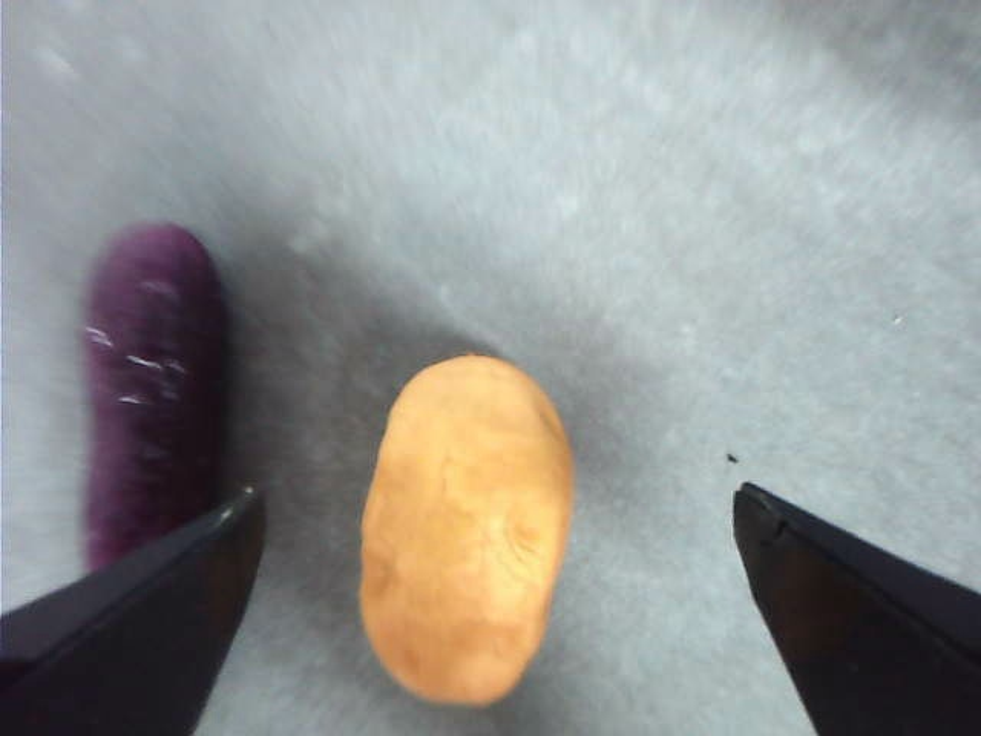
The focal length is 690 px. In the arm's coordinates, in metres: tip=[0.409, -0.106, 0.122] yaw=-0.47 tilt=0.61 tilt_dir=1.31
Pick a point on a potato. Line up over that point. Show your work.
Potato: at (466, 526)
Where the gripper would land: (532, 518)
Gap right in the image ≈ -0.017 m
Gap up in the image ≈ -0.003 m
Image right, in the arm's axes = (cos(yaw), sin(yaw)) = (cos(-0.47), sin(-0.47)) = (0.892, -0.453)
Image up, in the arm's axes = (-sin(yaw), cos(yaw)) = (0.453, 0.892)
Move = gap right × image right + gap up × image up = -0.017 × (0.892, -0.453) + (-0.003) × (0.453, 0.892) = (-0.017, 0.005) m
Goal = tip + move = (0.409, -0.106) + (-0.017, 0.005) = (0.392, -0.101) m
Distance to move = √((-0.017)² + 0.005²) = 0.018 m
Lined up already (within 0.02 m)? 0.018 < 0.02, so yes
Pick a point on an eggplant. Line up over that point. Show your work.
Eggplant: at (149, 393)
Where the gripper would land: (532, 518)
Gap right in the image ≈ -0.122 m
Gap up in the image ≈ 0.040 m
Image right, in the arm's axes = (cos(yaw), sin(yaw)) = (cos(-0.47), sin(-0.47)) = (0.892, -0.453)
Image up, in the arm's axes = (-sin(yaw), cos(yaw)) = (0.453, 0.892)
Move = gap right × image right + gap up × image up = -0.122 × (0.892, -0.453) + 0.040 × (0.453, 0.892) = (-0.091, 0.091) m
Goal = tip + move = (0.409, -0.106) + (-0.091, 0.091) = (0.318, -0.015) m
Distance to move = √((-0.091)² + 0.091²) = 0.129 m
Lined up already (within 0.02 m)? 0.129 ≥ 0.02, so no
